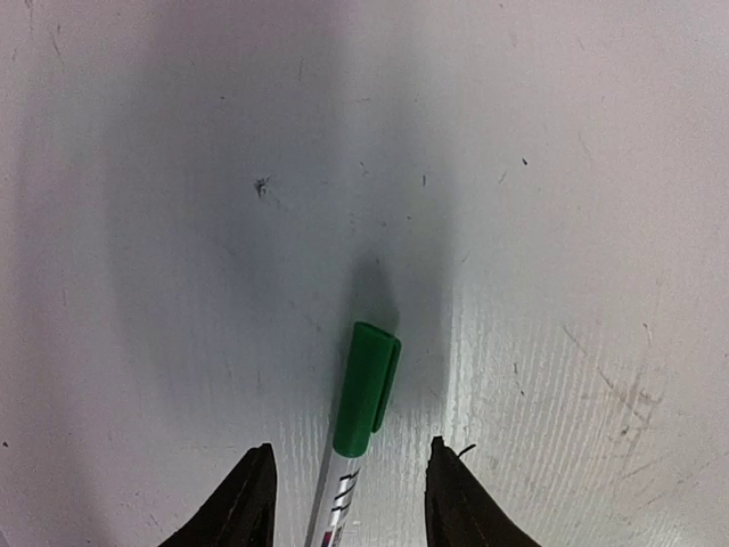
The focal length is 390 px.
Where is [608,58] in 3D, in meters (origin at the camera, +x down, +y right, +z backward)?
(-0.070, 0.086, -0.098)

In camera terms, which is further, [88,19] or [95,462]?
[95,462]

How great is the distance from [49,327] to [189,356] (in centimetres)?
6.7

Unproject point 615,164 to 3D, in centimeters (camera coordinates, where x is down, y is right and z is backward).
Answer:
(-3.3, 8.5, -10.4)

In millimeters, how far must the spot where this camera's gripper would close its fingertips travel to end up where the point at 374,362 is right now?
29

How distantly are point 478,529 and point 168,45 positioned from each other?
0.154 m

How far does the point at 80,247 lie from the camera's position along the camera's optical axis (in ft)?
0.376

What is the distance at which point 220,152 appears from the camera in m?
0.108

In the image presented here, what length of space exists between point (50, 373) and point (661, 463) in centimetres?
26.7

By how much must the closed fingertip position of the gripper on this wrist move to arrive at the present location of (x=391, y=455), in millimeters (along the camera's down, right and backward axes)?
(12, 12, -27)

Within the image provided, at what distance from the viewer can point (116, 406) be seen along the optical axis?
0.123 meters

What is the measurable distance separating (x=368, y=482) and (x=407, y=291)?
71mm

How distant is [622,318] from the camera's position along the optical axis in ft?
0.365

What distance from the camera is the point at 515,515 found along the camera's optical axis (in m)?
0.125

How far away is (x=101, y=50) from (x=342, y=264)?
0.116 meters

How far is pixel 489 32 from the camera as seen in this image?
0.100m

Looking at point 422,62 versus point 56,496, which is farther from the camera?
point 56,496

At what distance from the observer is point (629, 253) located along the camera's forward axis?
4.25 inches

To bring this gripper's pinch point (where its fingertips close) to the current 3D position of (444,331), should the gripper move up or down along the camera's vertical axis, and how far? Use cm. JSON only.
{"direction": "up", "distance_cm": 3.2}

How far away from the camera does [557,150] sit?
0.104 m

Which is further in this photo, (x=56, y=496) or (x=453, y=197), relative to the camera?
(x=56, y=496)

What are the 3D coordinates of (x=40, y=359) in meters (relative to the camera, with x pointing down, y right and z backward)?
(0.039, -0.132, -0.122)

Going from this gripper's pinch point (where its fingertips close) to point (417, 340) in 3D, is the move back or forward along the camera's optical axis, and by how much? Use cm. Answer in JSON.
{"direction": "forward", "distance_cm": 2.1}

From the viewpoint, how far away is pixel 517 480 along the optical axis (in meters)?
0.122

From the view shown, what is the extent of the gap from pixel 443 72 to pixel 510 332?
3.20 inches
